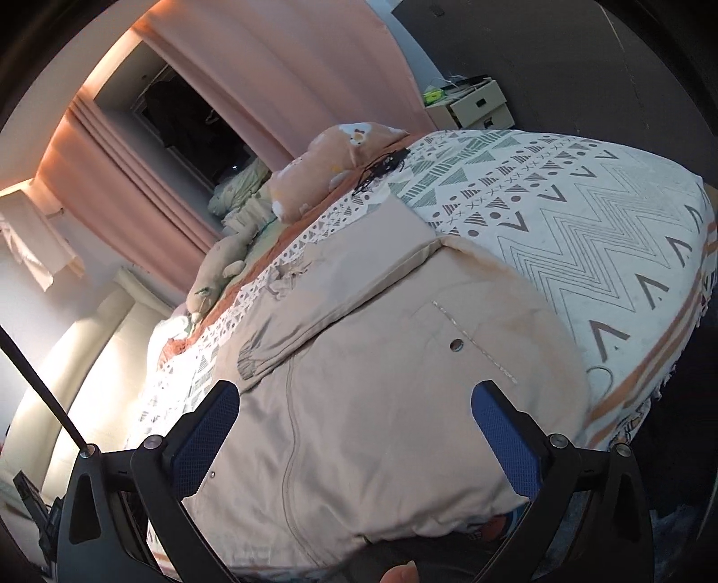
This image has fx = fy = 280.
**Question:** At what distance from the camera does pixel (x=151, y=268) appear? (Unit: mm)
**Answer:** 1483 millimetres, roughly.

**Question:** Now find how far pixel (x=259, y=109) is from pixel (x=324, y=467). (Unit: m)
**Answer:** My estimate is 1.753 metres.

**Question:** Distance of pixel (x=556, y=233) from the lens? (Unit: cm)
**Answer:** 28.1 centimetres from the camera.

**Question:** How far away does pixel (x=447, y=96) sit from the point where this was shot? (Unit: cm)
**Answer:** 118.3 centimetres from the camera.

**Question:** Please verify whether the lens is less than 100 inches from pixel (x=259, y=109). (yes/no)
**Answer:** yes

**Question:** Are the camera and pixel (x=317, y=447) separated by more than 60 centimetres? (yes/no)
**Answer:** no

